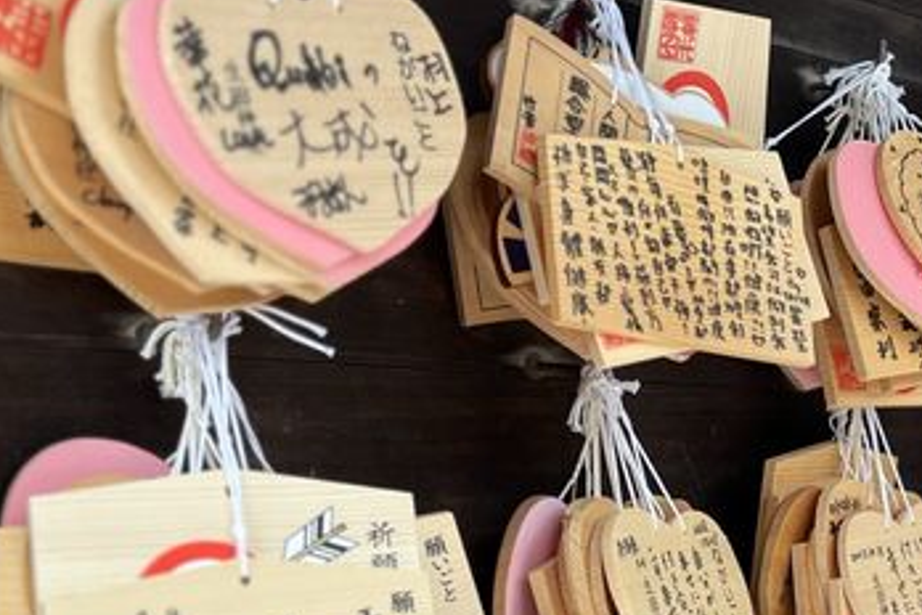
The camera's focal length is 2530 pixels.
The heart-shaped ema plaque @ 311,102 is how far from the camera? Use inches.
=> 30.9 in
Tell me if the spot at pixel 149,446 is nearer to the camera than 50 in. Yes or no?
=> yes
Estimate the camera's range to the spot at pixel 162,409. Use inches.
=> 32.6 in
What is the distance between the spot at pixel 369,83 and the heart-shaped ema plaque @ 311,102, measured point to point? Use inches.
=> 0.9 in
